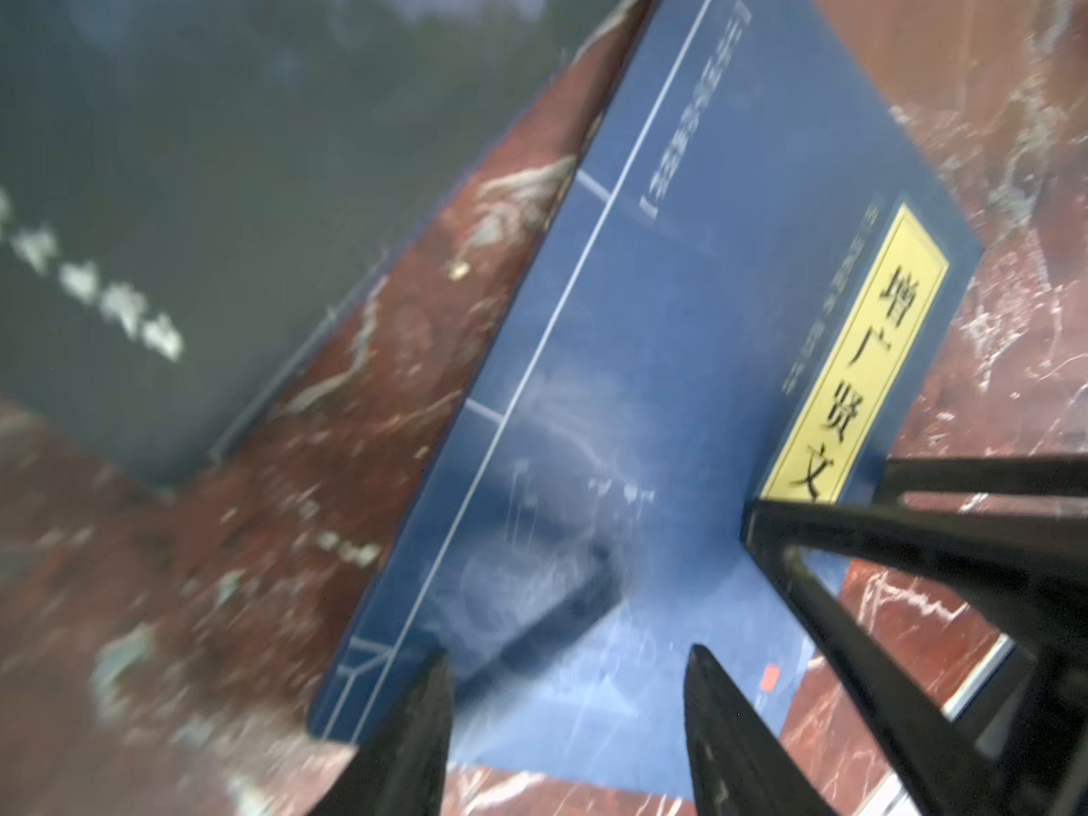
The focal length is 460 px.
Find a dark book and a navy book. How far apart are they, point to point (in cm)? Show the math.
Dark book: pixel (92, 212), depth ~ 7.2 cm
Navy book: pixel (657, 353), depth ~ 11.0 cm
Gap across the image ~ 9.9 cm
Depth gap = 11.0 - 7.2 = 3.8 cm
Total distance = sqrt(gap across the image**2 + depth gap**2) = sqrt(9.9**2 + 3.8**2) = 10.6 cm
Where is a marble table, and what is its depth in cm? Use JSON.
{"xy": [339, 423], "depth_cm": 9.1}
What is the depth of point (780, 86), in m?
0.113
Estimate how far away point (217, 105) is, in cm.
7.6
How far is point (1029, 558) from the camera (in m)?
0.069
